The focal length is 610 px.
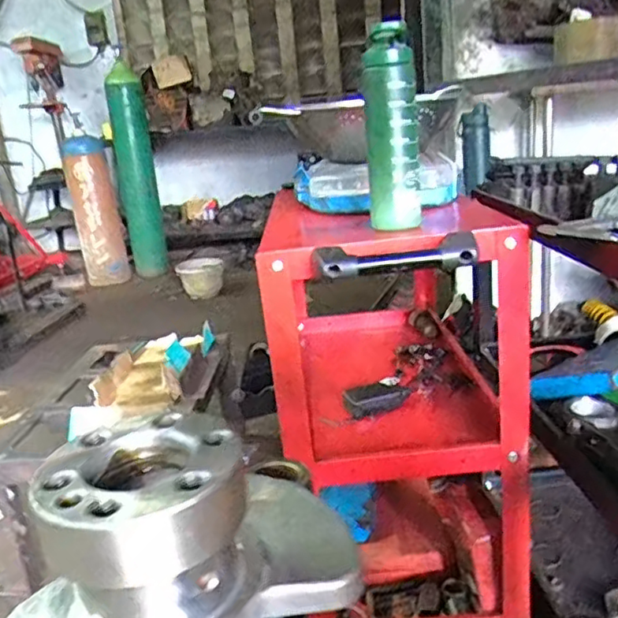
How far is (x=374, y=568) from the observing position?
1.05 metres

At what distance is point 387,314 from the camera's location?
1490 mm

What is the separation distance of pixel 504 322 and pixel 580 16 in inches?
33.80

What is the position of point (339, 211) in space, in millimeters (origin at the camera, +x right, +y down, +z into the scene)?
(49, -158, 989)

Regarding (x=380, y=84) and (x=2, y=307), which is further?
(x=2, y=307)

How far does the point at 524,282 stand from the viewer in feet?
2.48

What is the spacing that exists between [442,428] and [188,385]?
0.62 metres

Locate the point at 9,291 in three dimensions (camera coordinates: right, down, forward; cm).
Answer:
(-120.7, -7.2, 246.4)

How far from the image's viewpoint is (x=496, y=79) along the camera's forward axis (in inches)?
65.54

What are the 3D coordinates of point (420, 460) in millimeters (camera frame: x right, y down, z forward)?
(155, 211, 849)

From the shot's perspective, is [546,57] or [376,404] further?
[546,57]

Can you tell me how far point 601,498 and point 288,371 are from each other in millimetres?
410

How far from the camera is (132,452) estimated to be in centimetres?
25.6

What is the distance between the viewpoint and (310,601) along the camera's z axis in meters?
0.25

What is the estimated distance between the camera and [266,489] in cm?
31.1

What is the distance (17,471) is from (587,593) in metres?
1.01

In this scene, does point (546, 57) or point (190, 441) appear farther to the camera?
point (546, 57)

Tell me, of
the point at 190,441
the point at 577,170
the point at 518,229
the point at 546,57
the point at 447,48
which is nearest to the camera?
the point at 190,441

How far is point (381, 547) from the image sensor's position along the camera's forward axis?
1.07m

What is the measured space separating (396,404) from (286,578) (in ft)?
2.69

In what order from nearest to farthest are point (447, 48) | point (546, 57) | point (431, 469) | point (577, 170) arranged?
point (431, 469), point (577, 170), point (546, 57), point (447, 48)

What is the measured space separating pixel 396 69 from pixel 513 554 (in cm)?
71.5

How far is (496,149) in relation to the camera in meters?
1.82
